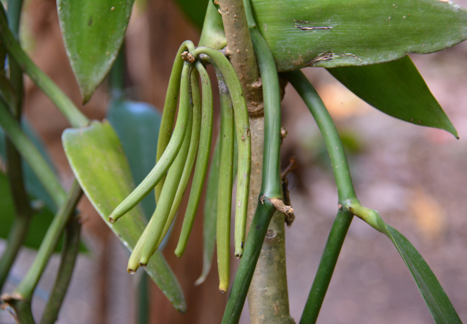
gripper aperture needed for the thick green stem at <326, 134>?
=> ~0.4 inches
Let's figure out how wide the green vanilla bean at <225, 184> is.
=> ~0.3 inches
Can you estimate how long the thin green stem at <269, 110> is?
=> ~5.2 inches
